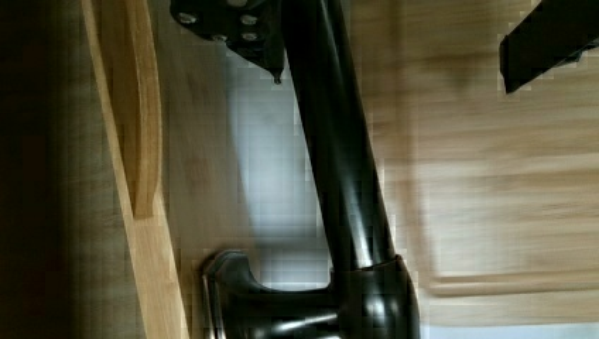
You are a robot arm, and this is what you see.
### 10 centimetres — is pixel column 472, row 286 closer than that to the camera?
No.

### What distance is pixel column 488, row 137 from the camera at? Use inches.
~8 inches.

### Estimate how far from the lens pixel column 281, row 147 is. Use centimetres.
~23 centimetres.

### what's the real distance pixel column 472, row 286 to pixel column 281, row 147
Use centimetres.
~12 centimetres.

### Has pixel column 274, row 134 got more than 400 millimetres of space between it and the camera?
No.

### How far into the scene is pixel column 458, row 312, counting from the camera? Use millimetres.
~208 millimetres.

